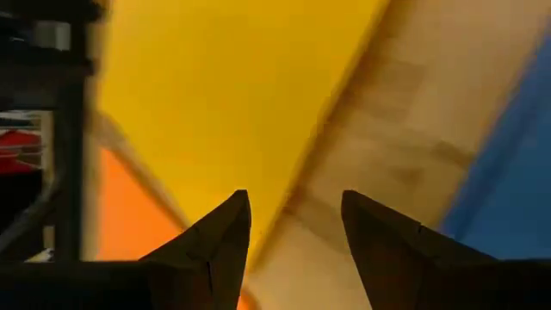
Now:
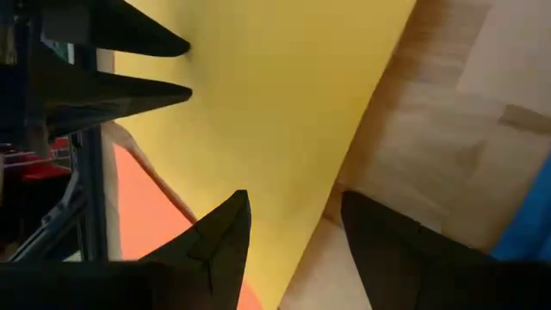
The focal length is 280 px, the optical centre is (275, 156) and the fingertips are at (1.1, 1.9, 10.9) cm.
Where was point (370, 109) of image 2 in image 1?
[326, 131]
